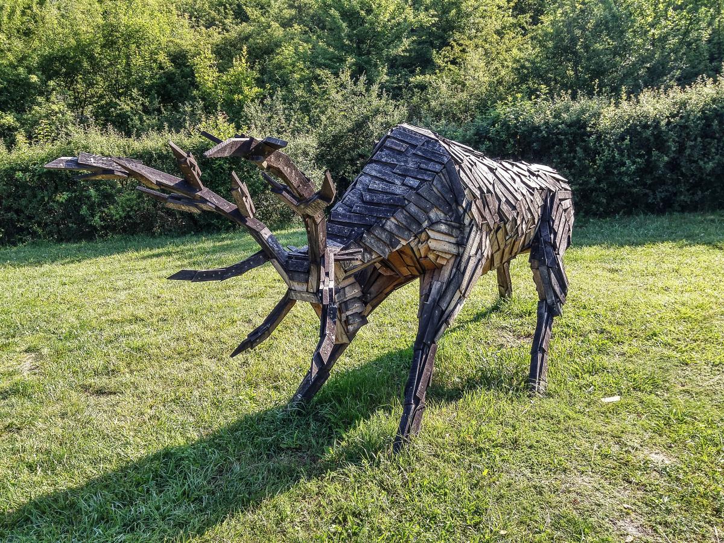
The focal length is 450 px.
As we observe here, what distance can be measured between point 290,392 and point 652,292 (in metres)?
4.69

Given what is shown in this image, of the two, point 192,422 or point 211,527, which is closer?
point 211,527

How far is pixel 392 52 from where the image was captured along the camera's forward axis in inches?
714

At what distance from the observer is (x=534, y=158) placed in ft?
34.5

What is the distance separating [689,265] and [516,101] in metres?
8.20

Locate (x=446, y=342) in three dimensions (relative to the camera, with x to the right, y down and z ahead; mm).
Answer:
(873, 736, 4680)

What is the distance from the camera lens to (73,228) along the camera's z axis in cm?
1118

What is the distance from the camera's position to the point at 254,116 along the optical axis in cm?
1302

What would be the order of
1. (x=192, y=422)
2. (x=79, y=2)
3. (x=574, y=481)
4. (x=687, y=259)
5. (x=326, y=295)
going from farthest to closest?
(x=79, y=2)
(x=687, y=259)
(x=192, y=422)
(x=574, y=481)
(x=326, y=295)

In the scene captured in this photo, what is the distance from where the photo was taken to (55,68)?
62.0 ft

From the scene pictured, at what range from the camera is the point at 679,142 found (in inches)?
370

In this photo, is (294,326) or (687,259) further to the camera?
(687,259)

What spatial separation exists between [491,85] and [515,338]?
12019 mm

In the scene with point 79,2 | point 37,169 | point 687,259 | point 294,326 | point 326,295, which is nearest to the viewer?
point 326,295

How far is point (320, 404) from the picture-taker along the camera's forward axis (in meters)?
3.65

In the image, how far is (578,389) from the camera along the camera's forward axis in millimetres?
3820

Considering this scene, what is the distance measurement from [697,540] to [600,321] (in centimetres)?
285

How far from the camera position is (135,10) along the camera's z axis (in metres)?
20.3

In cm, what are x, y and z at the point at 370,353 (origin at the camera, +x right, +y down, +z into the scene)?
(8, 84, 465)

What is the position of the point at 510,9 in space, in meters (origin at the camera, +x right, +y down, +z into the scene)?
(6.81, -12.06, 20.91)

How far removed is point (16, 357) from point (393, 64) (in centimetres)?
1865

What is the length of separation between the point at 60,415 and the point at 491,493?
353cm

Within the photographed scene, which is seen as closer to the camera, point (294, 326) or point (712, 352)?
point (712, 352)
